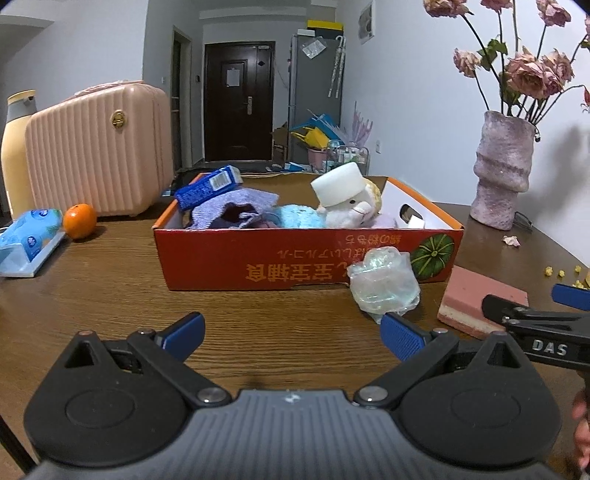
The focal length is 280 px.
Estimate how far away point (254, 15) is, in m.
3.29
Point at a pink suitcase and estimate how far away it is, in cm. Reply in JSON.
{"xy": [98, 148], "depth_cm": 35.7}
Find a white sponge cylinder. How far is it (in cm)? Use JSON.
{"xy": [337, 184], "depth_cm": 30.1}
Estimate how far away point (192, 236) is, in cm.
24.0
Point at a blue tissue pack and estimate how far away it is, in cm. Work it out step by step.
Position in the image: (208, 182)
Opposite edges: (202, 175), (213, 197)
Apparent size = √((213 - 202)² + (197 - 175)²) = 25 px
True size ≈ 2.8 cm
Depth = focal length × true size / apparent size = 280 × 2.8 / 25 = 31.4 cm
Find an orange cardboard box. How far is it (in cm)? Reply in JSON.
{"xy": [295, 259], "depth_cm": 26.2}
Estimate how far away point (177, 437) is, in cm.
4.2
